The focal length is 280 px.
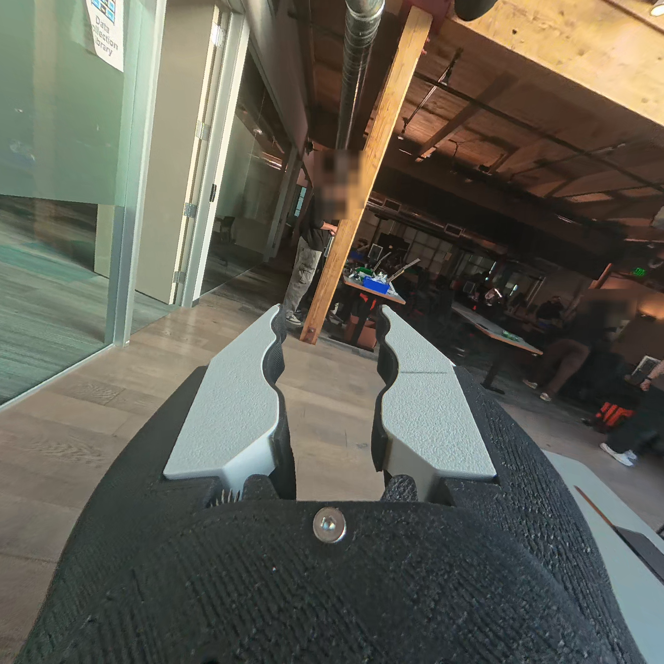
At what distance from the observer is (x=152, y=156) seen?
2.358 m

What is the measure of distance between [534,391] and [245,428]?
530.3 cm

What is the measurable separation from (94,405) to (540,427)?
13.172 feet

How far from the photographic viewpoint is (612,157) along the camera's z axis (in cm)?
350.2

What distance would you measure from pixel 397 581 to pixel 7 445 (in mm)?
1744

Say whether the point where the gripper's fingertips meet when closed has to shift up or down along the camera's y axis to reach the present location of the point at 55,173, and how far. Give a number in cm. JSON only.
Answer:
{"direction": "up", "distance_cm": 65.4}

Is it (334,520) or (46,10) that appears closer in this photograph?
(334,520)

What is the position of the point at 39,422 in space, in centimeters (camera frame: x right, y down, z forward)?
(-130.3, 40.3, 124.3)

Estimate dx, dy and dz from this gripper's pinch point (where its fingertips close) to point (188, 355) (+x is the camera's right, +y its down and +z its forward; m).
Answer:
(-1.071, 0.191, 1.935)

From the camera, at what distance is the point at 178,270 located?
2649mm

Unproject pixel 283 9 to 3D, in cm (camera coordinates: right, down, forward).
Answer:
(-47.2, -311.0, 268.9)

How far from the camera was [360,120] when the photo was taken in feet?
16.278

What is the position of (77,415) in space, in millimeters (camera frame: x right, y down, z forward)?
(-1220, 399, 1336)

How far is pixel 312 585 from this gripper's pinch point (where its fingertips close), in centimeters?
12.2

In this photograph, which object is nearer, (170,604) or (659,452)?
(170,604)

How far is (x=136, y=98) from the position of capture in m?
1.403

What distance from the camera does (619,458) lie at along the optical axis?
119.71 inches

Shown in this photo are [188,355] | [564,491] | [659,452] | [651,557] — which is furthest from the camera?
[659,452]

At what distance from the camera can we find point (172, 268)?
2603 mm

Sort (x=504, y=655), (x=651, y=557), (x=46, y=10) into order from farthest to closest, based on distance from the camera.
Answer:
1. (x=46, y=10)
2. (x=651, y=557)
3. (x=504, y=655)

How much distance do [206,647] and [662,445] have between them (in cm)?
519.8

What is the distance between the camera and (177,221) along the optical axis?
8.084 feet

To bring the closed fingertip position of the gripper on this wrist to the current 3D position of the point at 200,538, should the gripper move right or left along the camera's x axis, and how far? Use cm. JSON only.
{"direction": "left", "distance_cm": 2.3}

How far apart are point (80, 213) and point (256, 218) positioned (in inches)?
88.70

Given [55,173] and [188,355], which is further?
[188,355]

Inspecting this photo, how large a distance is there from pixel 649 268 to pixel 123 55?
24.081ft

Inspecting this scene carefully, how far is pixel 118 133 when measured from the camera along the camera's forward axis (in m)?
1.417
